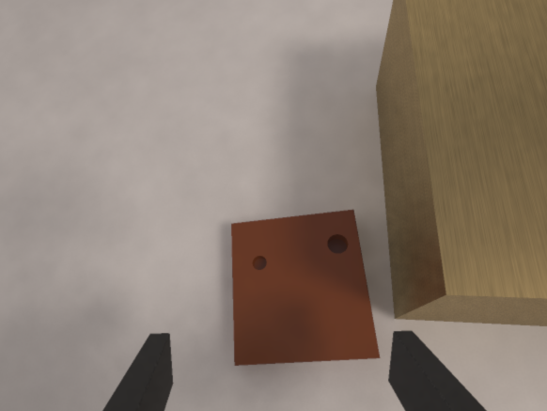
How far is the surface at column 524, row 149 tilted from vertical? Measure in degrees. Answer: 90
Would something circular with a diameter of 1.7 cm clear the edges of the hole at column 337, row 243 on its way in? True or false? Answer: false
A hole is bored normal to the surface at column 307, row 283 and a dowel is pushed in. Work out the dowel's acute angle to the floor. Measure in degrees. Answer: 90
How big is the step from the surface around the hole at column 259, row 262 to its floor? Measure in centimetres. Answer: 0.5
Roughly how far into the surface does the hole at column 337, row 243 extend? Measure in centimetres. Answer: 0.8
